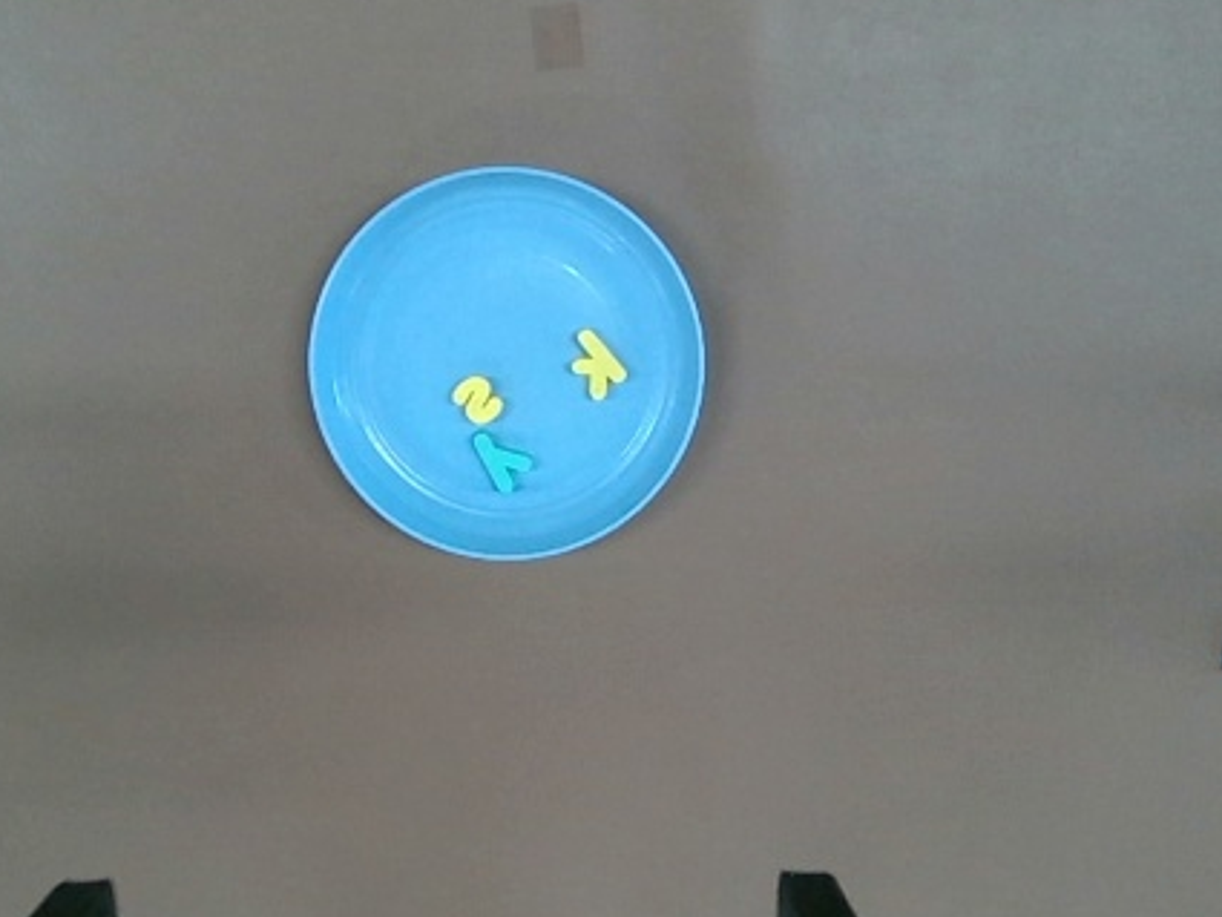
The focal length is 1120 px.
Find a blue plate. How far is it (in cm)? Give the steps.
Location: (429, 291)
Edge pixels: (306, 363), (705, 363)
Size in the image = 705 − 306 = 399 px
Real size ≈ 20.1 cm
Distance from the camera = focal length × real size / size in the image = 1120 × 20.1 / 399 = 56.4 cm
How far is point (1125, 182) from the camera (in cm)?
56.2
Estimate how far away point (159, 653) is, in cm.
61.8
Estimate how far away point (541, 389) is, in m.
0.578
